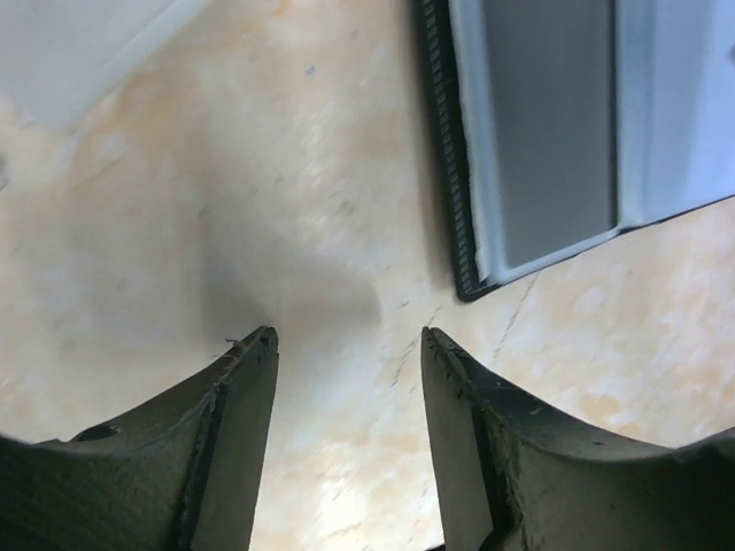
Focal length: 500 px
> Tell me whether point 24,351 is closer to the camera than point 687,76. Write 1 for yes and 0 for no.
1
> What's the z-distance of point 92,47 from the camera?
~8.3 centimeters.
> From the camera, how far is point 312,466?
~16.8 centimeters.
